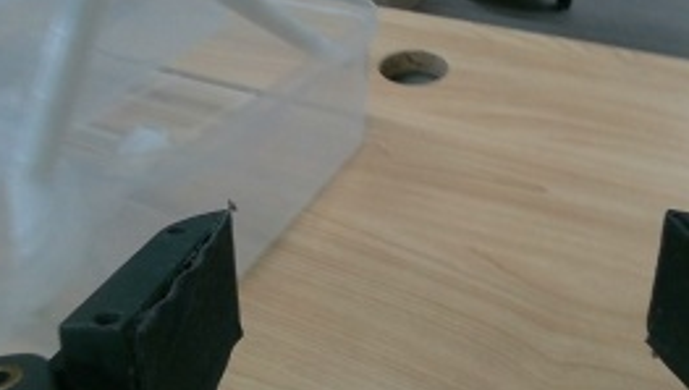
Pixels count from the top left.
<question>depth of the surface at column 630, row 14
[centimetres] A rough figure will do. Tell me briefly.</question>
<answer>Estimated at 157 centimetres.</answer>
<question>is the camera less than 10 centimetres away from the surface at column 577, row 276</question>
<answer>no</answer>
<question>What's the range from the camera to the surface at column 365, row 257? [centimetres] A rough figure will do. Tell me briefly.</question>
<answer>It's roughly 27 centimetres from the lens.</answer>
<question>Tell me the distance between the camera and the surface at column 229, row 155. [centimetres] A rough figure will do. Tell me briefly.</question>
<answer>I'd estimate 24 centimetres.</answer>
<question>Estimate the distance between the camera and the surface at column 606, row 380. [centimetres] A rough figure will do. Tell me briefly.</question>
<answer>Roughly 21 centimetres.</answer>
